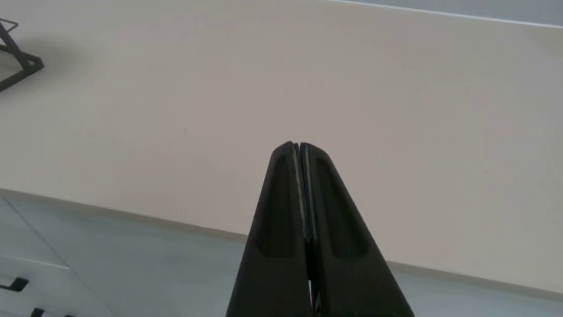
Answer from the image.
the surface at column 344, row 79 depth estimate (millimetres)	541
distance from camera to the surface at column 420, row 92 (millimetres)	527
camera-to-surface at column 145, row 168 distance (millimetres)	393
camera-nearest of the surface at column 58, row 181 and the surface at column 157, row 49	surface at column 58, row 181
